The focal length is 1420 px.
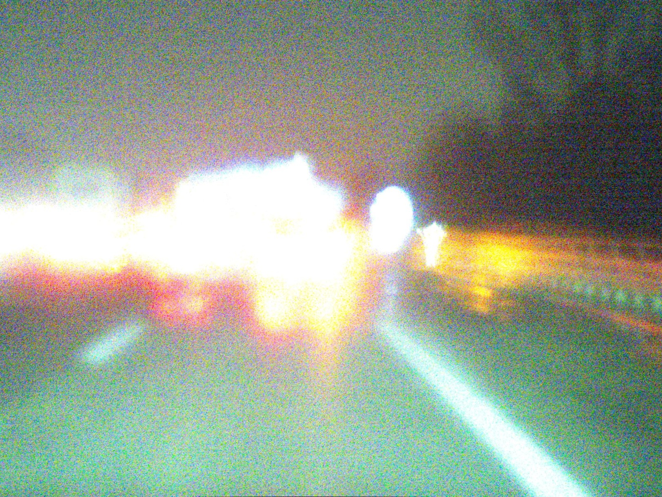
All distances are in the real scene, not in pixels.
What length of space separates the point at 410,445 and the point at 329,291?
23.2 meters

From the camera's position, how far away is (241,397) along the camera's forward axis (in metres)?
13.2

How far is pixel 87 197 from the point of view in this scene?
5545 centimetres

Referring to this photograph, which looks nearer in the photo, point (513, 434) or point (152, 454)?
point (152, 454)

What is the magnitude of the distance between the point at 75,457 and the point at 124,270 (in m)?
47.0

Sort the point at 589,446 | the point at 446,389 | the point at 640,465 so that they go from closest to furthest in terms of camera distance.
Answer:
the point at 640,465 → the point at 589,446 → the point at 446,389

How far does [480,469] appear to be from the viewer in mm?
9092

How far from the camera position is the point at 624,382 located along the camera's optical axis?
14520 mm

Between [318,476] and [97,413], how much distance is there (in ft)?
10.8

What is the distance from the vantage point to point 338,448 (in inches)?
394

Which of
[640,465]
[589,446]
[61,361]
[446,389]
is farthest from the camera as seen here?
[61,361]

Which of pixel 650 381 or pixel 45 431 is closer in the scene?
pixel 45 431

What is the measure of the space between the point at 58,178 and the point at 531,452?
155 feet

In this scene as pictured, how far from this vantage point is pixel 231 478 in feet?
28.6

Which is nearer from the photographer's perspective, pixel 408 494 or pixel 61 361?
pixel 408 494

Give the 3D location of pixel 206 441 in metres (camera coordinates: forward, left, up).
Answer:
(10.06, 0.88, -1.36)

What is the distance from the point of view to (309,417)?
11324 mm

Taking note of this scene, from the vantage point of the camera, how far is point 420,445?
33.1 feet

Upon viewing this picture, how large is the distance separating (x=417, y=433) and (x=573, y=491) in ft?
8.26

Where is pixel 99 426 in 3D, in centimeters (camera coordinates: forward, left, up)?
(1074, 176, -134)

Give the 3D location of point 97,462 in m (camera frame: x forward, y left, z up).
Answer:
(9.15, 1.51, -1.38)

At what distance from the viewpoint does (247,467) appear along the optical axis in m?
9.00

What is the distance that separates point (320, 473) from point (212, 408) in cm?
299
